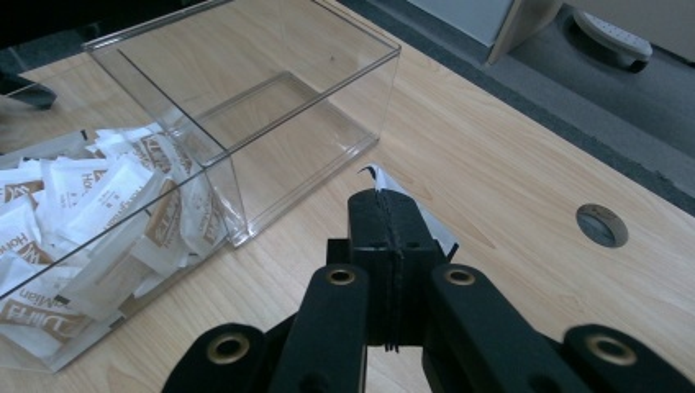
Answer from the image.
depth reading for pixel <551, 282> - 12.0 inches
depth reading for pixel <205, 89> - 14.4 inches
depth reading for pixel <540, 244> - 12.8 inches
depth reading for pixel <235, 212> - 10.4 inches
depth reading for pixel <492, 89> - 55.5 inches
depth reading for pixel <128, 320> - 10.1 inches
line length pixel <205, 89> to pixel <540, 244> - 14.2 inches
